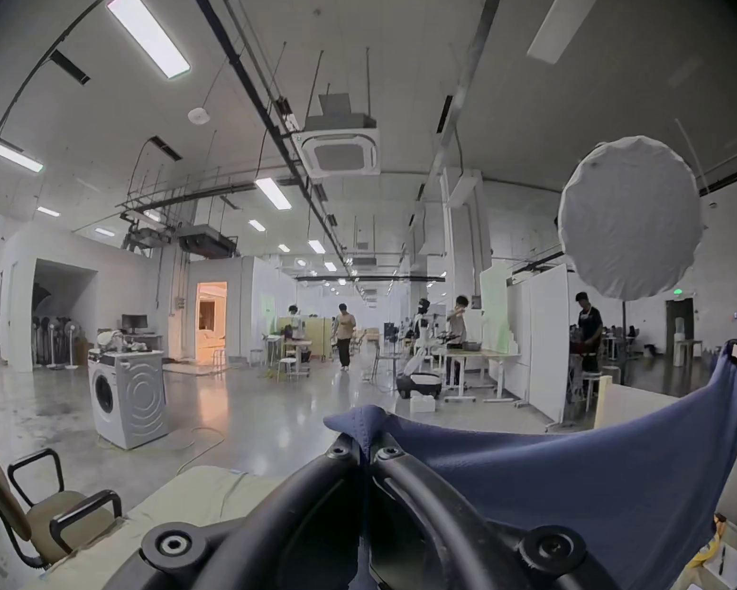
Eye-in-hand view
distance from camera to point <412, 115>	454cm
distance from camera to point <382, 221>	811cm
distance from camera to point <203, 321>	663cm
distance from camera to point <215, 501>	67cm
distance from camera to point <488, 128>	451cm
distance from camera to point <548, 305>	276cm
